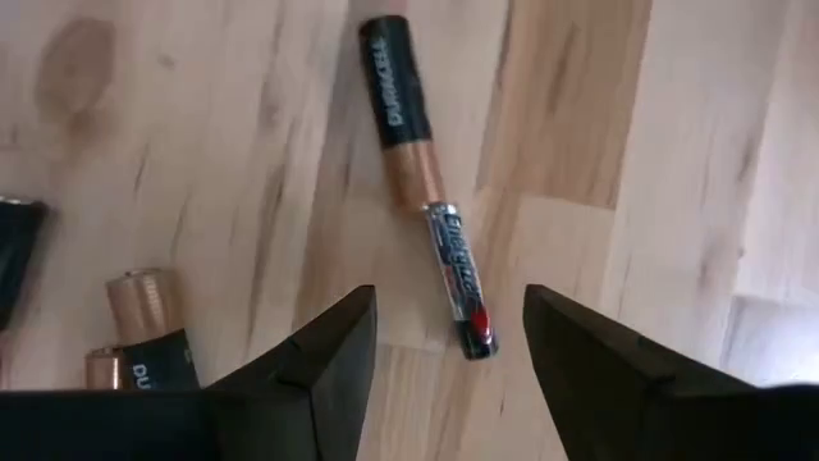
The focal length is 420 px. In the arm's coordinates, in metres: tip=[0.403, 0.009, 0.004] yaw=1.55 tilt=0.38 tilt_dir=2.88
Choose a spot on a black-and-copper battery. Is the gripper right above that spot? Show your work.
Black-and-copper battery: at (385, 37)
Going straight down, the gripper lands at: (457, 301)
Offset right in the image: about -0.020 m
Offset up in the image: about 0.069 m
Image right, in the arm's axes = (cos(yaw), sin(yaw)) = (cos(1.55), sin(1.55)) = (0.021, 1.000)
Image up, in the arm's axes = (-sin(yaw), cos(yaw)) = (-1.000, 0.021)
Move = offset right * image right + offset up * image up = -0.020 * (0.021, 1.000) + 0.069 * (-1.000, 0.021) = (-0.069, -0.019) m
Goal = tip + move = (0.403, 0.009) + (-0.069, -0.019) = (0.334, -0.010) m
Distance to move = sqrt((-0.069)^2 + (-0.019)^2) = 0.072 m
Lined up (within 0.02 m)? 0.072 >= 0.02, so no
